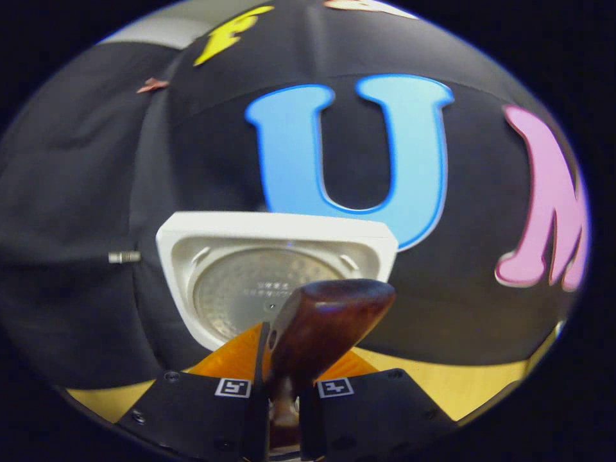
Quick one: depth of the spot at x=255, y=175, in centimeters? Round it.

Approximately 30 centimeters

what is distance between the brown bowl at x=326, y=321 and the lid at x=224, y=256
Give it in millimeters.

Approximately 131 millimeters

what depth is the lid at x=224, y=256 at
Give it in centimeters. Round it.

Approximately 16 centimeters

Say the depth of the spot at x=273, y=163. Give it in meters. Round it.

Approximately 0.29 meters

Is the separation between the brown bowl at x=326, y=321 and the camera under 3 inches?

Yep

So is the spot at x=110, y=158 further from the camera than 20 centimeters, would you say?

Yep

